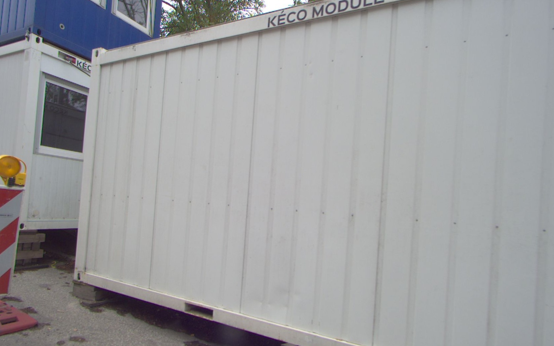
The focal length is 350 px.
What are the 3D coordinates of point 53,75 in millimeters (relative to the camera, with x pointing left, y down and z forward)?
(3524, -1465, 5362)

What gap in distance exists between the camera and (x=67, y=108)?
27.3 ft

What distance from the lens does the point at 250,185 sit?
3152 mm

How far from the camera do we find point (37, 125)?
5135mm

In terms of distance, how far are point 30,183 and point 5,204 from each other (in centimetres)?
206

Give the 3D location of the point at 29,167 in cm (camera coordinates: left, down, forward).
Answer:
(371, -7, 500)

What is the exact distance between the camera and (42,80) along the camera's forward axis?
5227mm

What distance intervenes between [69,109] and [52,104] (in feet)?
2.43

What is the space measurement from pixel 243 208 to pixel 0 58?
5.16 metres

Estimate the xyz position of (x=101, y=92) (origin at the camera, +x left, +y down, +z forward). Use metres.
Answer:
(2.17, -0.95, 4.22)

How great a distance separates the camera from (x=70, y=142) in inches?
297

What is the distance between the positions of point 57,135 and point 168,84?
5.03 metres

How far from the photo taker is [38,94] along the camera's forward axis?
5165 mm

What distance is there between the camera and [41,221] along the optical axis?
16.9ft

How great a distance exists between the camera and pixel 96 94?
4.25m

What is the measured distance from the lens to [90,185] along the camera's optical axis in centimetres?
416
